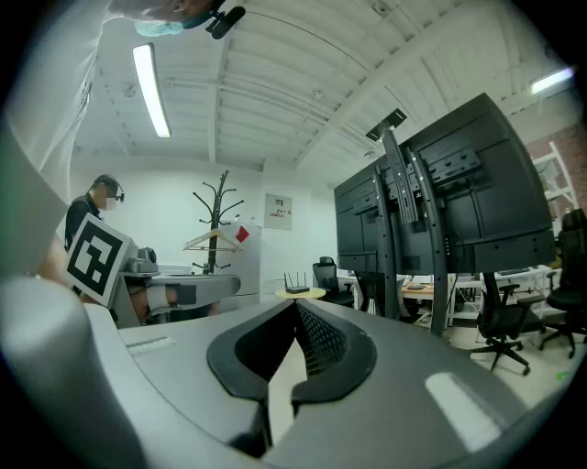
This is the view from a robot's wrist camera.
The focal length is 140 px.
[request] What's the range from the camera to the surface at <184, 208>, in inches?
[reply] 71.1 inches
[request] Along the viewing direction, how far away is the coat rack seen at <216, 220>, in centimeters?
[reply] 91.4 centimeters
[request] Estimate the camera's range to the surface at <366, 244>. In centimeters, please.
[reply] 77.7 centimeters
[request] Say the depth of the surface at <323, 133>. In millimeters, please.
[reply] 1696 millimeters
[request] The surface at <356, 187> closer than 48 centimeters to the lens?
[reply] no
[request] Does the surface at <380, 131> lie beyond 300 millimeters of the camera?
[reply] yes
